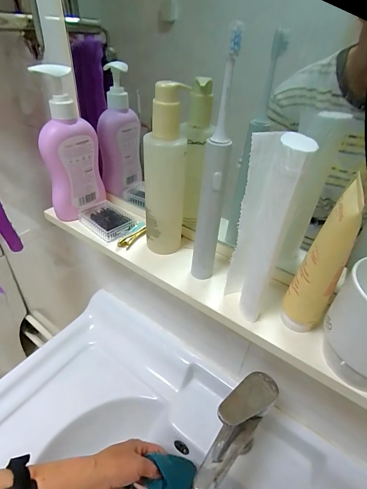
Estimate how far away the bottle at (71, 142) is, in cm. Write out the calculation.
Opposite edges: (45, 63), (77, 219)
Physical size parallel to the image plane ~ 21.7 cm
Size in the image = sqrt((77 - 45)**2 + (219 - 63)**2) = 159 px
Focal length ~ 280 px
Distance from the camera = focal length * physical size / size in the image = 280 * 21.7 / 159 = 38.2 cm
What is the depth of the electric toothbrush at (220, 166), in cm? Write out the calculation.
Opposite edges: (237, 21), (199, 279)
Physical size parallel to the image plane ~ 25.7 cm
Size in the image = sqrt((237 - 199)**2 + (279 - 21)**2) = 261 px
Distance from the camera = focal length * physical size / size in the image = 280 * 25.7 / 261 = 27.6 cm
